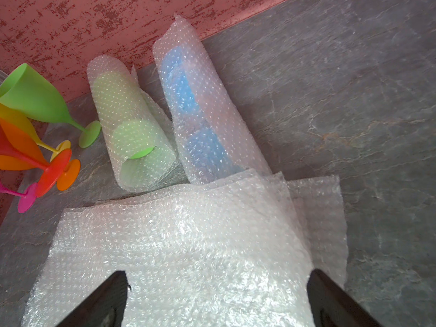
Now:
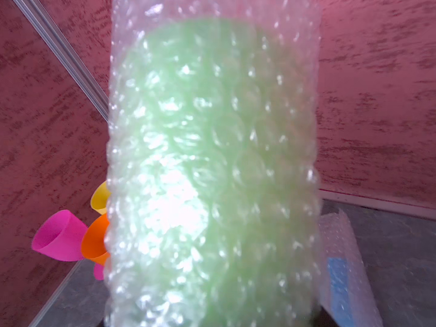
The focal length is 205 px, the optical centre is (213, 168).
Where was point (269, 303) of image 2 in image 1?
moved
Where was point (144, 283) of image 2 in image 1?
moved
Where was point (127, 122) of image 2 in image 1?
moved
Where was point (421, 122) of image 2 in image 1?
out of view
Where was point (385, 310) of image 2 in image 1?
[237, 83]
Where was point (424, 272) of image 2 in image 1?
[262, 44]
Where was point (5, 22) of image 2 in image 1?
out of view
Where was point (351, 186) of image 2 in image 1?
[209, 17]
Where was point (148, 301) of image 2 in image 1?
moved
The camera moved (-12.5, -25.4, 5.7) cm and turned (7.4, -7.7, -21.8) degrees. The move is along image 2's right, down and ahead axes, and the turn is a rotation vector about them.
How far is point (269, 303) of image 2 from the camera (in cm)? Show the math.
Match in image 1: it moved, so can't triangulate
Depth by eye ≈ 5.8 cm
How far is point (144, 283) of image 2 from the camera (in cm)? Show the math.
Match in image 1: it moved, so can't triangulate
Depth by eye ≈ 5.8 cm
